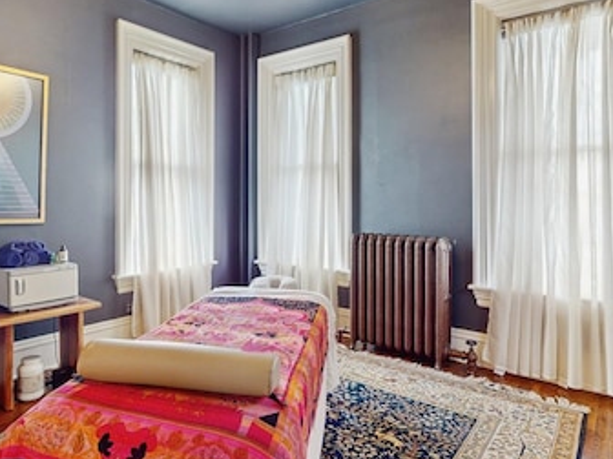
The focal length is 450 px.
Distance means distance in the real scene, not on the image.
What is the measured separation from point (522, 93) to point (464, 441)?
221 cm

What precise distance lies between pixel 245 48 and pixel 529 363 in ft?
11.9

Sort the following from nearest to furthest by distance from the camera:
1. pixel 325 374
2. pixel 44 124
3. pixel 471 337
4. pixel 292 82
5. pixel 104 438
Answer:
pixel 104 438
pixel 325 374
pixel 44 124
pixel 471 337
pixel 292 82

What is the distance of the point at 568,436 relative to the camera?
7.95 feet

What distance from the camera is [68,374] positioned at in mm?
2869

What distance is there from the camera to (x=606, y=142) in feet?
9.39

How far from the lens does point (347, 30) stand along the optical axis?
3.88 m

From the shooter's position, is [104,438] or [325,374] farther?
[325,374]

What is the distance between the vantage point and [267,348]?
1676 millimetres

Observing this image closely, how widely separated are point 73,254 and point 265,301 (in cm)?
169

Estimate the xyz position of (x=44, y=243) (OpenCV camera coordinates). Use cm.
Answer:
(-181, 9, 295)

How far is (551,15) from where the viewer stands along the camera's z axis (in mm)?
3035

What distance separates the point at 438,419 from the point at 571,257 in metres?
1.34

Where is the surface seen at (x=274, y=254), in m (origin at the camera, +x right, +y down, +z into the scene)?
(-0.33, 0.22, 4.32)

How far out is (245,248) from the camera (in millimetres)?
4609

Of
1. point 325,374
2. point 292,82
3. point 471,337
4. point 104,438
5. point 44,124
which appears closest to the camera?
point 104,438

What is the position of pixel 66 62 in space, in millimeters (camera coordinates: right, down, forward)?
(-1727, -1198, 3001)

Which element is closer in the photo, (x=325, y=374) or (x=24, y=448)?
(x=24, y=448)

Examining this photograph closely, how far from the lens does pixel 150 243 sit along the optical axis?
3.60 metres

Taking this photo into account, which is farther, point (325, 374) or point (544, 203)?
point (544, 203)

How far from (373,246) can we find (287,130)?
143cm

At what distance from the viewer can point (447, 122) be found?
11.3 feet

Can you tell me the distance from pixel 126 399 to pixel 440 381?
228 cm
